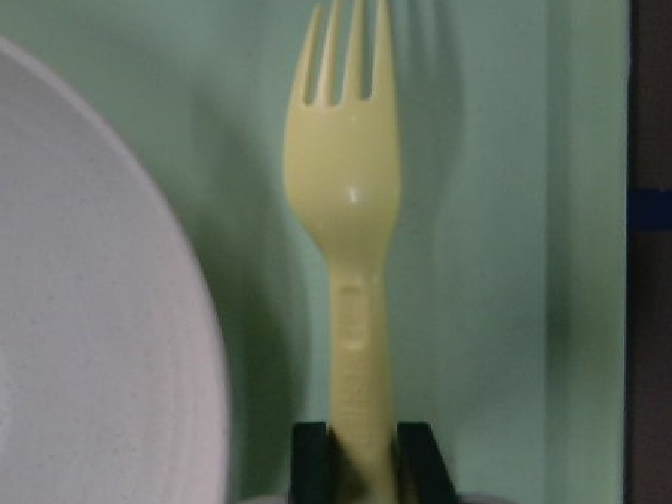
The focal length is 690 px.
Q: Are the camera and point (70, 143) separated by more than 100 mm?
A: yes
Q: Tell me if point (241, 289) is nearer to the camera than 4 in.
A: no
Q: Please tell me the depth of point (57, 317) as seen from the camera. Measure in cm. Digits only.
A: 16.9
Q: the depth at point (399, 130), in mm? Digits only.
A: 157
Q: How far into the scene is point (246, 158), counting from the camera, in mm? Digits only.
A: 168
